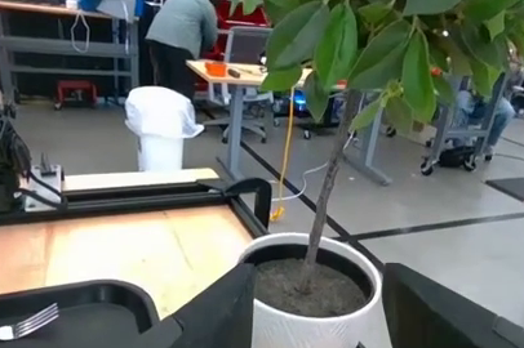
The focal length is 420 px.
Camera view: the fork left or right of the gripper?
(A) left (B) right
(A) left
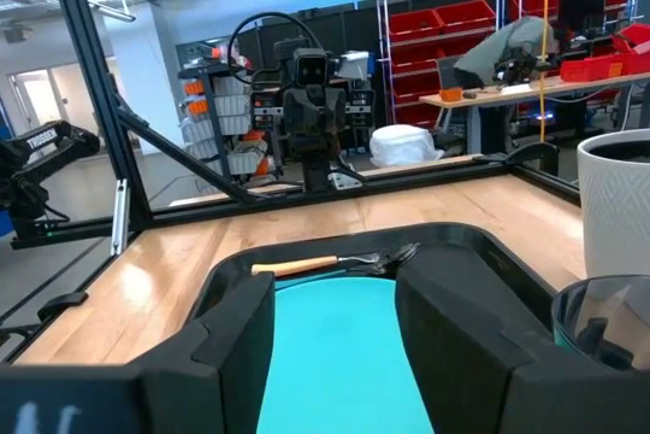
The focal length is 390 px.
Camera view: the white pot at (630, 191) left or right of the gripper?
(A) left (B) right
(B) right
